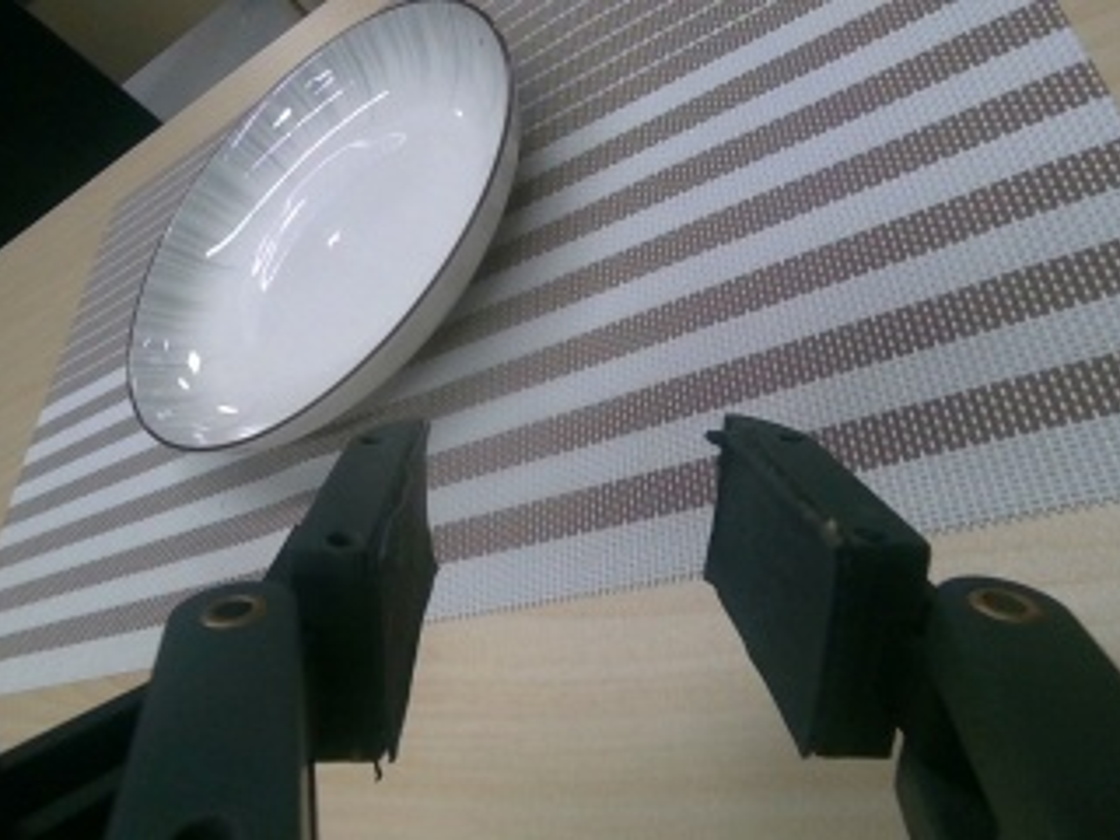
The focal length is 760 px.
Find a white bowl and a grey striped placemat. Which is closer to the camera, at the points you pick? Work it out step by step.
White bowl: at (337, 218), depth ~ 30.3 cm
Grey striped placemat: at (845, 236), depth ~ 17.6 cm
Comparison: 17.6 < 30.3
Closer to the camera: grey striped placemat
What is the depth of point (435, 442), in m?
0.225
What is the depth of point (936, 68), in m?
0.180
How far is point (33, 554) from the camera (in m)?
0.344
